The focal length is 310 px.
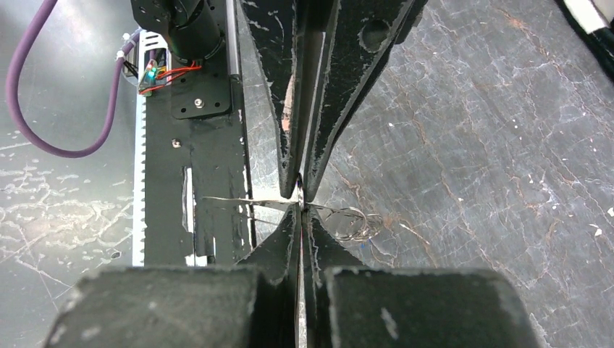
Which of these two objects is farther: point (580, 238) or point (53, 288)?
point (53, 288)

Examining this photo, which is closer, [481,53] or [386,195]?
[386,195]

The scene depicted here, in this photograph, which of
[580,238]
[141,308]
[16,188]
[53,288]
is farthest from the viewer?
[16,188]

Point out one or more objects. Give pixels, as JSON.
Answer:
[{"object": "keyring", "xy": [300, 190]}]

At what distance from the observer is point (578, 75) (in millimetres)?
341

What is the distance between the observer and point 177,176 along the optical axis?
34.3cm

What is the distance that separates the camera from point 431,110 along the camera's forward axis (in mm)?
344

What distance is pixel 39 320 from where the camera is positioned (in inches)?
12.31

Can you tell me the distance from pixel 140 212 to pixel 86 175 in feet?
0.27

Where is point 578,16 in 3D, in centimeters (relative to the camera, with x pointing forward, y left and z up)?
(34.9, -30.5, 17.8)

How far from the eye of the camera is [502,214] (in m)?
0.31

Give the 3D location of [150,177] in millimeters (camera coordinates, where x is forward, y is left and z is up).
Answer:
(345, 171, -3)

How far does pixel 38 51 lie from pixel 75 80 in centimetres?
7.6

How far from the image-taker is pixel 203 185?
340mm

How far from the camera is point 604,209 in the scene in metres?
0.30

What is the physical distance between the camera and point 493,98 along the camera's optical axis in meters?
0.34

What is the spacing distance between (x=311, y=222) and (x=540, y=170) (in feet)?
1.02

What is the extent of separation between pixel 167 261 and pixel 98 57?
28.1cm
